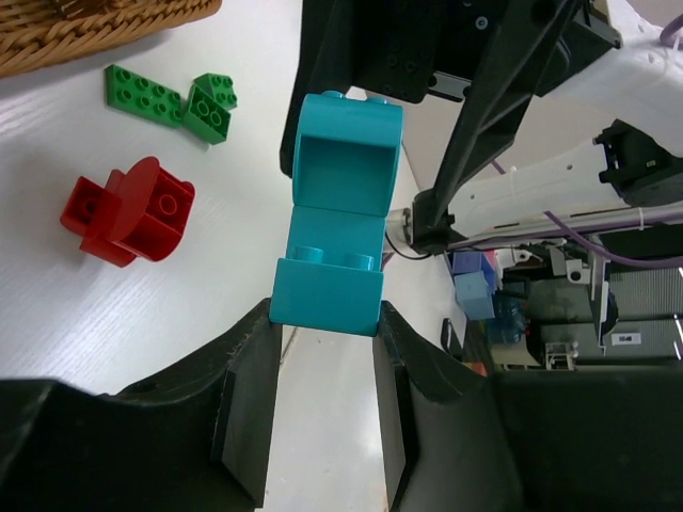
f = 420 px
Query: Is it correct to say that the blue brick located at (328, 276) sits nearer to the camera than the red lego located at (129, 219)? Return JSON.
Result: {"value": "yes"}
Query: Project the centers of the blue brick located at (328, 276) and the green brick located at (133, 95) onto the image's horizontal axis. Which end of the resulting interval, right or left, comes from the green brick located at (133, 95)? Return JSON.
Result: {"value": "left"}
Query: After a horizontal flip of the picture, would the red lego located at (129, 219) sit further to the left or right than the blue brick located at (328, 276)? Return JSON.
Result: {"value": "right"}
Query: When rendering a z-buffer whose values increase with distance from the camera, which has the smaller value, the blue brick located at (328, 276) or the red lego located at (129, 219)? Return JSON.
Result: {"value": "the blue brick"}
